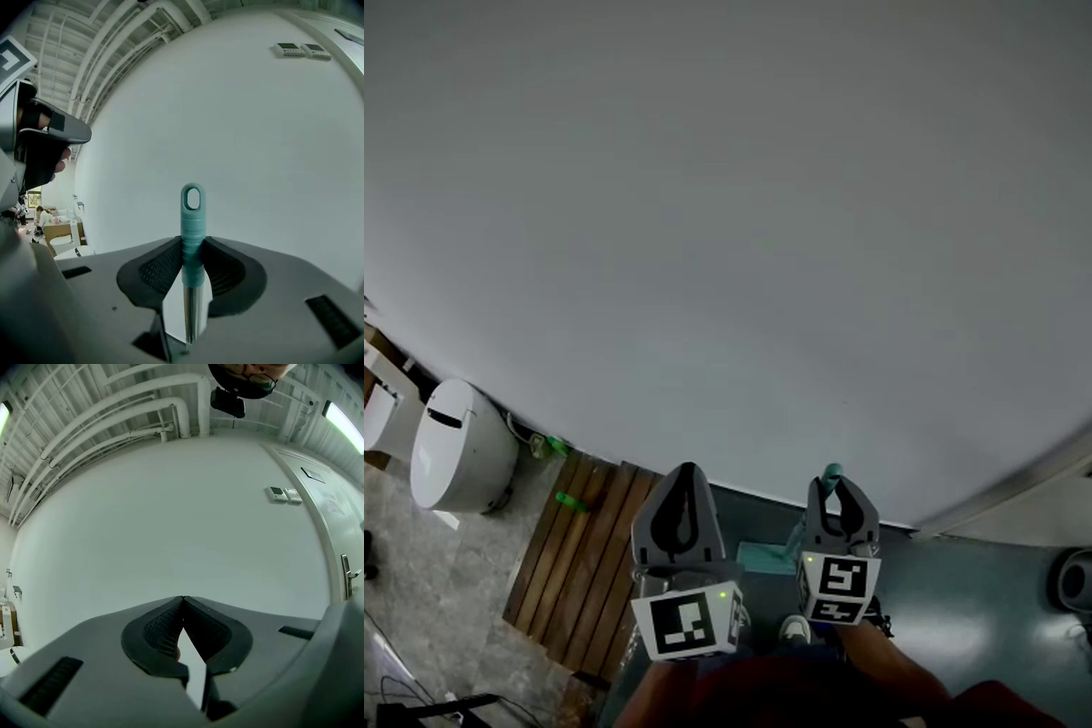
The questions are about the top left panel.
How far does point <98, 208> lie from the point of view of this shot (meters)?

Roughly 0.80 meters.

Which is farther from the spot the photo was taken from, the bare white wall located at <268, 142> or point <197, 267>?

The bare white wall located at <268, 142>.

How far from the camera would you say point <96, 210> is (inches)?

Roughly 33 inches.

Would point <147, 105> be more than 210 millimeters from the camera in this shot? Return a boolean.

True

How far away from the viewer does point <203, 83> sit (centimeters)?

Roughly 29 centimeters.

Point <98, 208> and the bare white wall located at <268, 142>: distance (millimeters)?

Roughly 1144 millimeters.

